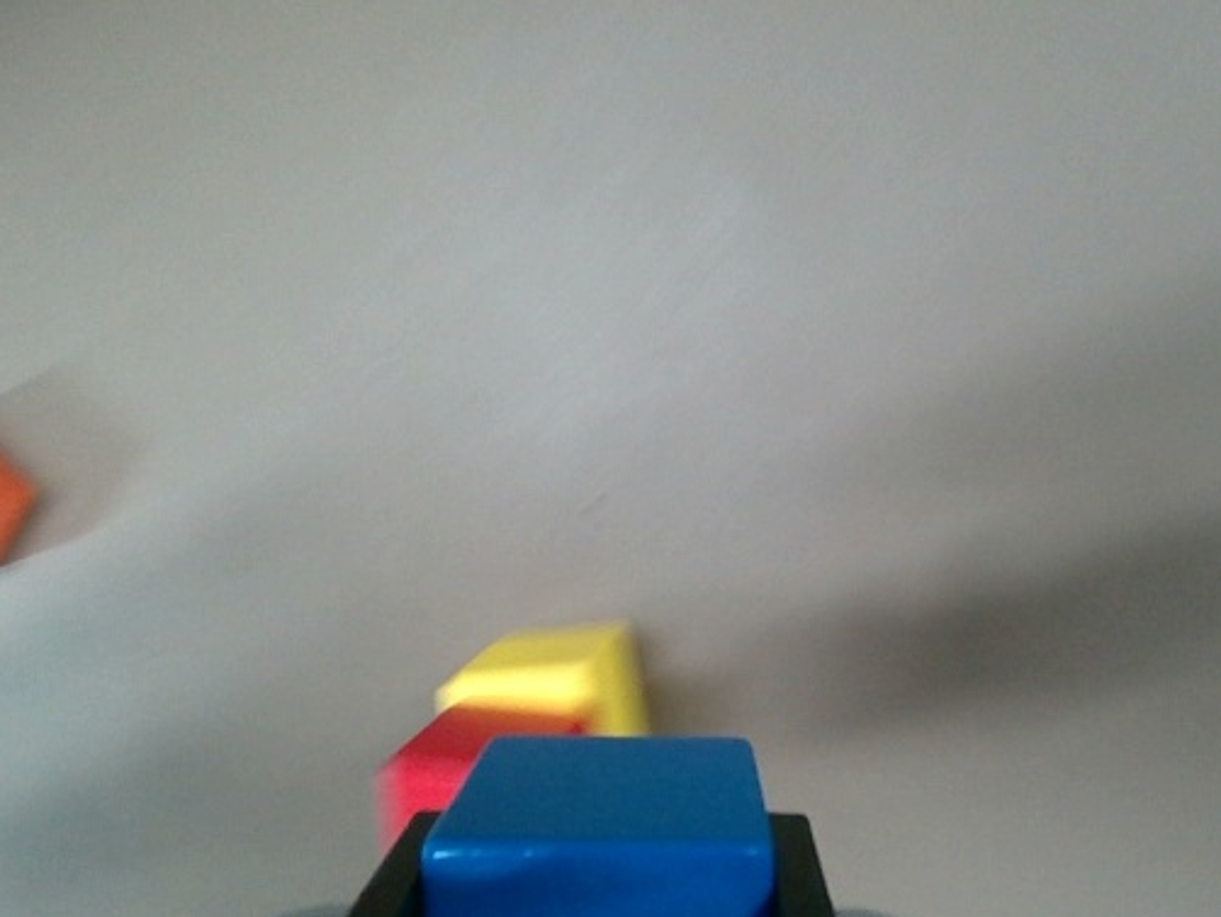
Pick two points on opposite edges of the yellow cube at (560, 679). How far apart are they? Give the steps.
Real size ≈ 6.9 cm
Opposite edges: (451, 679), (640, 679)
Size in the image = 640 − 451 = 189 px
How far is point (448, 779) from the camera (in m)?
0.249
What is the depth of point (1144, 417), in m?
0.298
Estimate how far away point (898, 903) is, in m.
0.352
